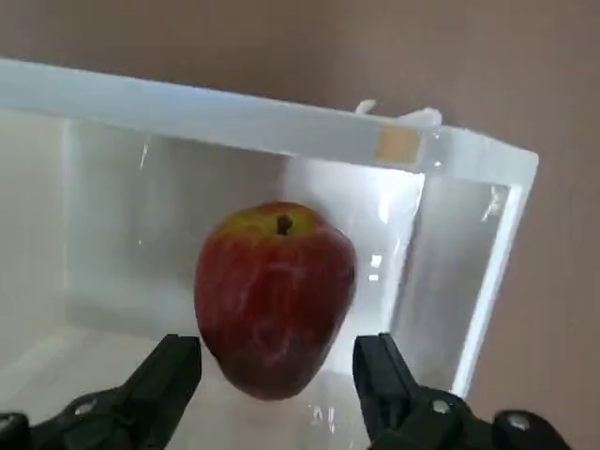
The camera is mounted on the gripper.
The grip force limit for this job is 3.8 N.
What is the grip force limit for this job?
3.8 N
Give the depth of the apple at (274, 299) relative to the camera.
about 13.0 centimeters
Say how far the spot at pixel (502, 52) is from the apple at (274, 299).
about 16.1 centimeters
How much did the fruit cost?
Can't tell from the photo
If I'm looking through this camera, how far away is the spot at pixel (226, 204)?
about 19.9 centimeters
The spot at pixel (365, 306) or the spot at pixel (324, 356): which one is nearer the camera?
the spot at pixel (324, 356)
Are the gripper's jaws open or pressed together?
Open
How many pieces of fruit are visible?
Just one
